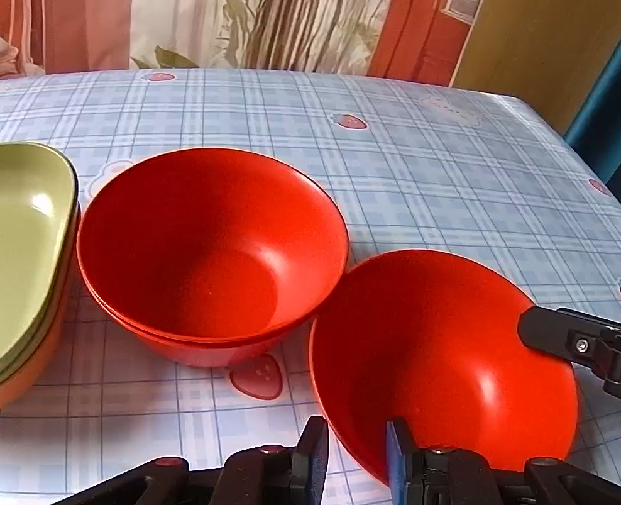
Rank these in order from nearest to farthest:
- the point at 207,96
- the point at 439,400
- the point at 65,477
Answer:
the point at 65,477 → the point at 439,400 → the point at 207,96

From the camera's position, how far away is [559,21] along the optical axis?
1.598 ft

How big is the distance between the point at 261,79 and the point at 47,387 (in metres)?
0.329

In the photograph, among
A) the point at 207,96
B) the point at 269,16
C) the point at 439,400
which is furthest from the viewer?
the point at 269,16

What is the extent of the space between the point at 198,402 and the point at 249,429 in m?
0.024

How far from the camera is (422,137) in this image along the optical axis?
38.9 centimetres

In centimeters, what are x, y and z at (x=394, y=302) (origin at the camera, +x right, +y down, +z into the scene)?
(3.7, 2.2, 20.7)

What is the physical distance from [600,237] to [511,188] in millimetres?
89

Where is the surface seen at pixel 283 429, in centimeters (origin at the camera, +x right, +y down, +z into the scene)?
(-1.2, 7.2, 18.5)

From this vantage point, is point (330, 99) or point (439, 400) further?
point (330, 99)

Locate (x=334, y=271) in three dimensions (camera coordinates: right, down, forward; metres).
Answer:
(0.009, 0.008, 0.192)

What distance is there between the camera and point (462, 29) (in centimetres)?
48.3

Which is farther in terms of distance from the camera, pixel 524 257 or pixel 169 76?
pixel 169 76

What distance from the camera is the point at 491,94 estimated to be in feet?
1.734

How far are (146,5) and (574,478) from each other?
0.534 m

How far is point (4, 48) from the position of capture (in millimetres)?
426

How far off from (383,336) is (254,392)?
6.2 cm

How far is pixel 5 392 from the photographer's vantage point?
138mm

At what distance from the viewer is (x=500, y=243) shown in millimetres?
305

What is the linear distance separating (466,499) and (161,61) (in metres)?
0.536

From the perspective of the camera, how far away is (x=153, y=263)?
217 mm

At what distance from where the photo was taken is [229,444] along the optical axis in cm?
17.6

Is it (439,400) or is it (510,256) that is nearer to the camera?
(439,400)
